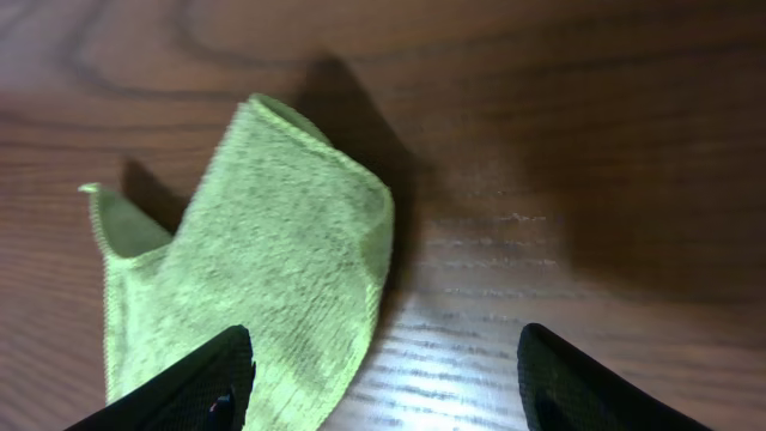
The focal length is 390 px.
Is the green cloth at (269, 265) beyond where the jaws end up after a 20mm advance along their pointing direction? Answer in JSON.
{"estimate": true}

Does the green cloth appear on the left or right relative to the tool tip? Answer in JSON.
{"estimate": "left"}

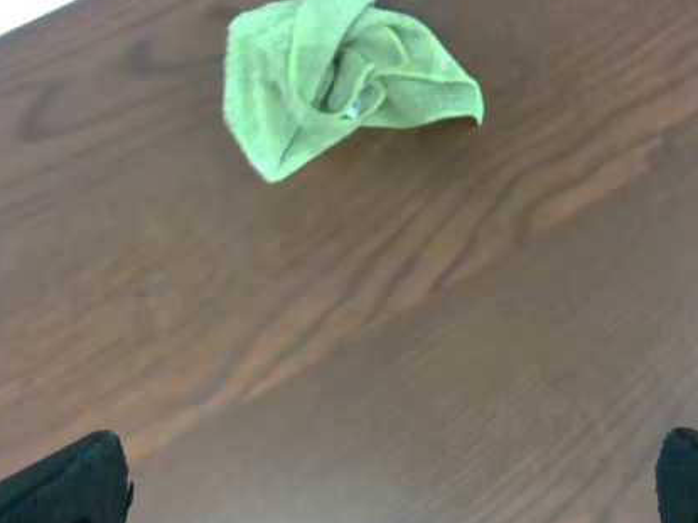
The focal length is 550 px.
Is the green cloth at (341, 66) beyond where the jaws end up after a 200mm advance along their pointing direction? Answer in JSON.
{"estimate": true}

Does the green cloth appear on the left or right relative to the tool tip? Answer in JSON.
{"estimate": "left"}

